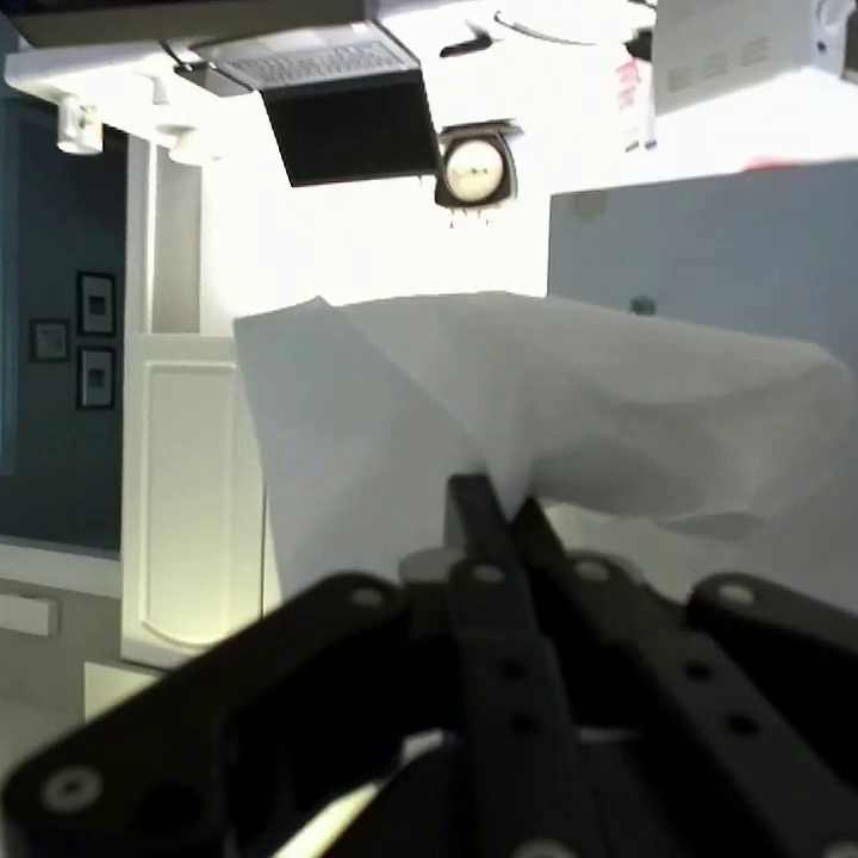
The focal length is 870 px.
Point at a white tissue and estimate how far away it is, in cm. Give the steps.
Position in the image: (664, 421)
Edge pixels: (261, 452), (850, 378)
Apparent span = sqrt((850 - 261)^2 + (452 - 378)^2) = 594 px
True span ≈ 12.0 cm
Distance from the camera = focal length * true span / apparent span = 870 * 12.0 / 594 = 17.6 cm
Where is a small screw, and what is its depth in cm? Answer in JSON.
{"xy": [72, 790], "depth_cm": 8.5}
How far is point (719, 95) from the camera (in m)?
1.14
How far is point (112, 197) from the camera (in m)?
6.65
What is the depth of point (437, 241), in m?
2.15
